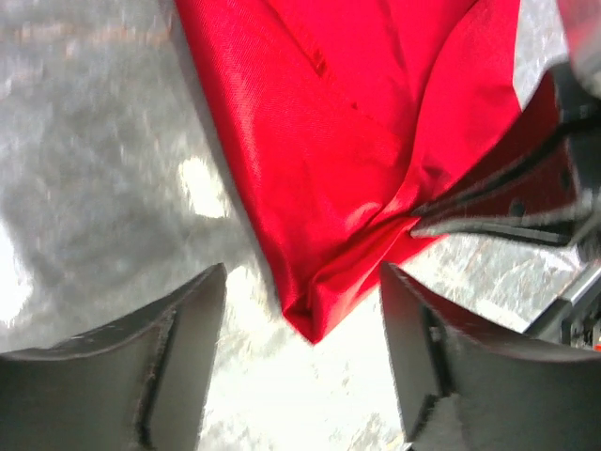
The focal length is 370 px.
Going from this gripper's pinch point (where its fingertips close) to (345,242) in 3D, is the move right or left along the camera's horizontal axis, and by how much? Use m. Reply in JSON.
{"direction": "right", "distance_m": 0.022}

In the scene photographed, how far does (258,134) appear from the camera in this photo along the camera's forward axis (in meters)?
0.161

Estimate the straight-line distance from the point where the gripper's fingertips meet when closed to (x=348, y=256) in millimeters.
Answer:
46

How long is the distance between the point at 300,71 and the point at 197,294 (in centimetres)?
11.3

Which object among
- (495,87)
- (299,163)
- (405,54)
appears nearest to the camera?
(299,163)

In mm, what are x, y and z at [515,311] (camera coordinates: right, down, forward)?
(190, 77, 332)

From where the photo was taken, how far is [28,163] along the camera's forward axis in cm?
12.2

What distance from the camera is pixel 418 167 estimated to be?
215 mm

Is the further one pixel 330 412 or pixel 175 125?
pixel 330 412

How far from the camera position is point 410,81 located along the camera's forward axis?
209mm

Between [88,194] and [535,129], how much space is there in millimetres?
165

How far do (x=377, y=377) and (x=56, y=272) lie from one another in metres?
0.192

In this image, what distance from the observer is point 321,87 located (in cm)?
17.8

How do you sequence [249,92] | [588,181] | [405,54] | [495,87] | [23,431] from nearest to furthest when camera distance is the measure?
[23,431], [588,181], [249,92], [405,54], [495,87]

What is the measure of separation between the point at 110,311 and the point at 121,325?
0.219 ft

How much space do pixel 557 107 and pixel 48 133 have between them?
169 mm

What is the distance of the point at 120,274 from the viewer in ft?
0.469

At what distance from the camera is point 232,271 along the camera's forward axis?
0.170 meters

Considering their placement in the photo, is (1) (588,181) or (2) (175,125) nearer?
(1) (588,181)

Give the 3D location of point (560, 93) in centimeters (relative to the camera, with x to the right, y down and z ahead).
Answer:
(8.2, -4.3, 11.7)

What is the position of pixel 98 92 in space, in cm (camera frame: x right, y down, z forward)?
(-7.4, -4.8, 13.0)

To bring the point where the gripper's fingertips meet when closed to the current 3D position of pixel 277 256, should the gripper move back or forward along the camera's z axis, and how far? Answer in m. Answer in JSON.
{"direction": "forward", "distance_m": 0.025}

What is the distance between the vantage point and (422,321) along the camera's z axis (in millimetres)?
98

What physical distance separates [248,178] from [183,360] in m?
0.084

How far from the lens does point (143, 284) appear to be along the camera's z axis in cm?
14.8

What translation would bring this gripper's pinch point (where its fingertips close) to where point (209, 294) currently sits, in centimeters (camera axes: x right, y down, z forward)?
(-3.1, 0.5, -2.3)

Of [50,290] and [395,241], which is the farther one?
[395,241]
